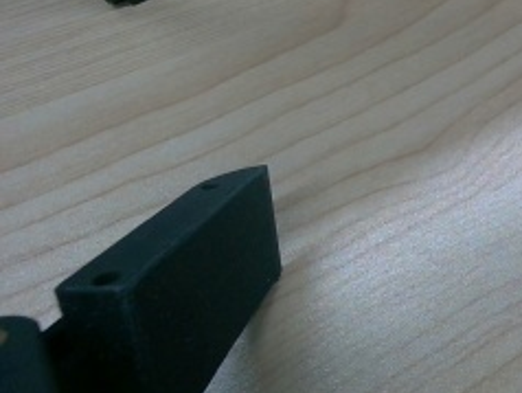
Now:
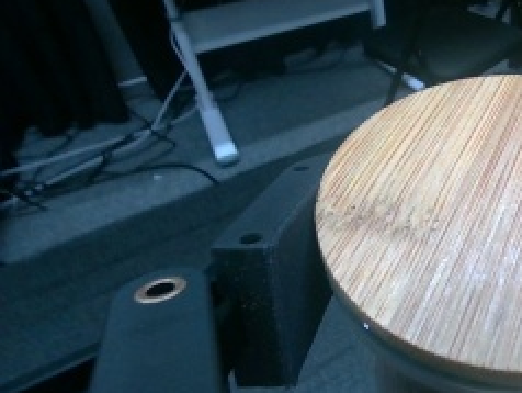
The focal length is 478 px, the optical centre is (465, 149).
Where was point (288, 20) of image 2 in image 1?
out of view
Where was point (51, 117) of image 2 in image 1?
out of view
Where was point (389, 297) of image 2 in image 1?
moved
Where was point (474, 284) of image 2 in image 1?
moved
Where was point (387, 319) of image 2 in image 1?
moved
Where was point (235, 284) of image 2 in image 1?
on the gripper
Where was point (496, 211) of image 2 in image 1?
moved
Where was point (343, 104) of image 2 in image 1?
out of view
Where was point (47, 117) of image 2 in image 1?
out of view
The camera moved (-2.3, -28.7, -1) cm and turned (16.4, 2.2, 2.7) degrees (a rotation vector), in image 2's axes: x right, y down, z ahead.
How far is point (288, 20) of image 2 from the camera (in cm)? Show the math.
In image 1: out of view, so can't triangulate
Estimated depth: about 180.2 cm
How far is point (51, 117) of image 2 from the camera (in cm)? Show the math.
In image 1: out of view, so can't triangulate
Estimated depth: about 175.5 cm
